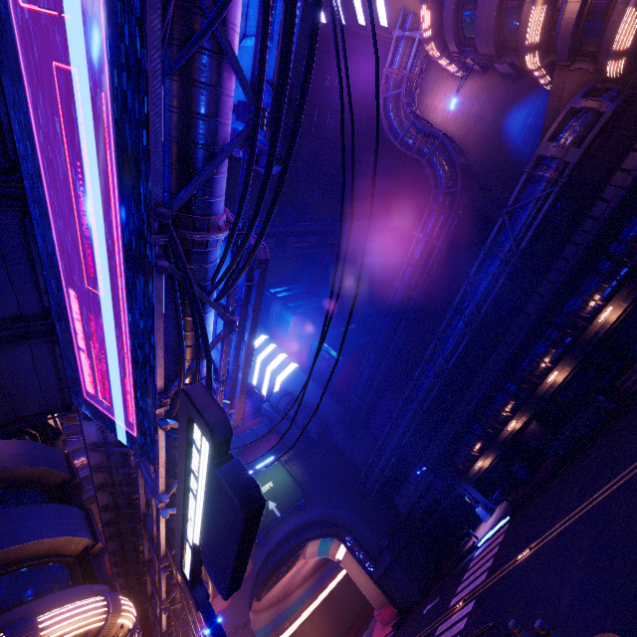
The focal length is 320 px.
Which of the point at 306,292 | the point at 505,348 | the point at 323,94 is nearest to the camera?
the point at 505,348

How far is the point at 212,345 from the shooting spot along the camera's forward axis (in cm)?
877

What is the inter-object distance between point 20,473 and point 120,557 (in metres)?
12.4

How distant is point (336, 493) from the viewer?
3541 centimetres

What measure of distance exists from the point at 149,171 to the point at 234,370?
263 inches

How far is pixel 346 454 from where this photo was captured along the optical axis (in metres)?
39.5

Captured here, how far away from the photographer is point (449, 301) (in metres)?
37.6

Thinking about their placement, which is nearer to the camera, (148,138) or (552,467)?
(148,138)

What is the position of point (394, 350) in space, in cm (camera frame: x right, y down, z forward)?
(810, 344, 3388)

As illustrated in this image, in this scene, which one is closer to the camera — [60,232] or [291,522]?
[60,232]

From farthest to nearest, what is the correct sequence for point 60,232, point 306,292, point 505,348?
1. point 306,292
2. point 505,348
3. point 60,232

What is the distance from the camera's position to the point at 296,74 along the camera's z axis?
20.9ft

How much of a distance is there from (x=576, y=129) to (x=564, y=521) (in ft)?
65.6

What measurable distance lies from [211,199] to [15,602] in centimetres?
1229

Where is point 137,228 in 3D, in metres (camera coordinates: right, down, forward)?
(-3.62, -1.80, 6.38)

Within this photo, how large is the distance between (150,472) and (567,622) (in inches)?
541

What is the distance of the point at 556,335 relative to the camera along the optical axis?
2114 cm

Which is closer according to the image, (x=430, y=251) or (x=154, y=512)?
(x=154, y=512)

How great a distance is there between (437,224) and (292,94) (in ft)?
77.0

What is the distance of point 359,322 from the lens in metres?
48.2

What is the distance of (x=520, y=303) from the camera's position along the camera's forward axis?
2316cm

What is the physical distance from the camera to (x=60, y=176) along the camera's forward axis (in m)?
6.91

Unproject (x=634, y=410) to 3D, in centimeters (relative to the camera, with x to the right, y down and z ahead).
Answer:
(1525, 444, 1537)
